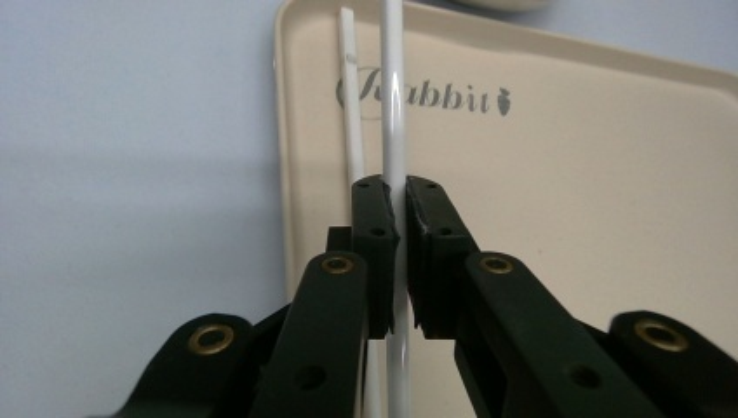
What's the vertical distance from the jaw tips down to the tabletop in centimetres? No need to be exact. The drop is 4 centimetres.
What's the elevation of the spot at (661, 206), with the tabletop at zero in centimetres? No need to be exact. Its height is 0 centimetres.
